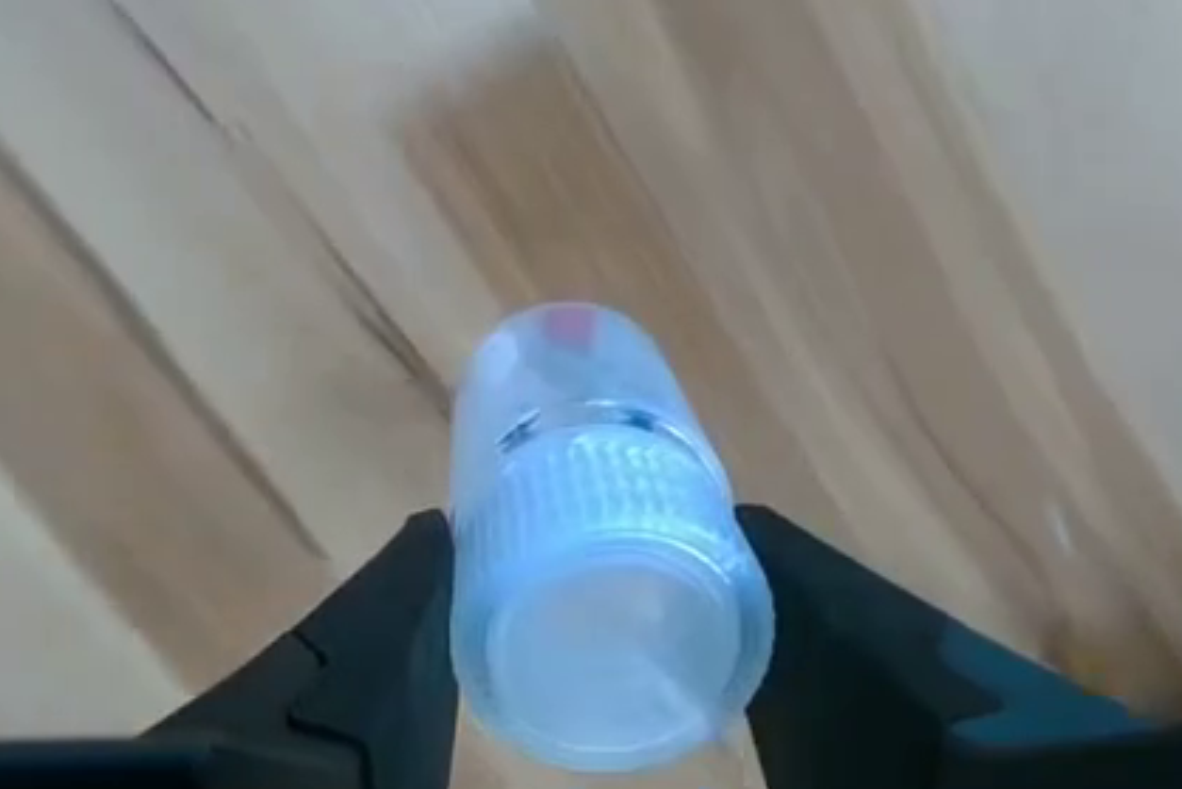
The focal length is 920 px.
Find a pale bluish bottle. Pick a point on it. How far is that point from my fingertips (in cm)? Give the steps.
Where the fingertips would meet: pixel (603, 548), depth ~ 10.9 cm
Pale bluish bottle: pixel (612, 603), depth ~ 8.4 cm
Ahead = object depth - fingertip depth = 8.4 - 10.9 = -2.5 cm
Right of the fingertips ~ -0.2 cm
Down from the fingertips ~ 0.1 cm
Straight-line distance = sqrt(ahead**2 + right**2 + down**2) = sqrt((-2.5)**2 + (-0.2)**2 + 0.1**2) = 2.5 cm
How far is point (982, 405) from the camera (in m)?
0.165
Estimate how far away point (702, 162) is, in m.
0.154
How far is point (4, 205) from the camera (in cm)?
16.0
